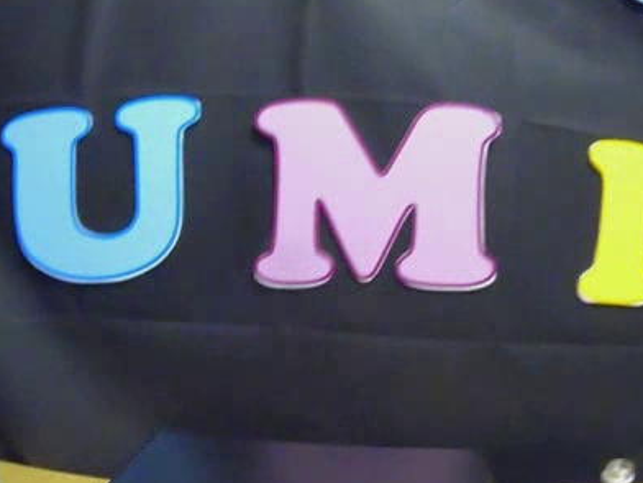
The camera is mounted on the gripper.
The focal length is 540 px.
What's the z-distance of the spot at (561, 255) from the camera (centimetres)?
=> 82.7 centimetres
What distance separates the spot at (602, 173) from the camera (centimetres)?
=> 83.3 centimetres
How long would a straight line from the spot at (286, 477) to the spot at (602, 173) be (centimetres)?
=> 76.2 centimetres
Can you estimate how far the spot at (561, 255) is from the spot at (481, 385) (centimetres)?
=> 28.1 centimetres
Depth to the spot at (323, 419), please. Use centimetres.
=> 80.7 centimetres
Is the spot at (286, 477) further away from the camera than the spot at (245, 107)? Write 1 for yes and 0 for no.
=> 0
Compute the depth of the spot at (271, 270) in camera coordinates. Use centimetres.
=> 80.9 centimetres
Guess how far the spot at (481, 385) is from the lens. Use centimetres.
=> 81.8 centimetres
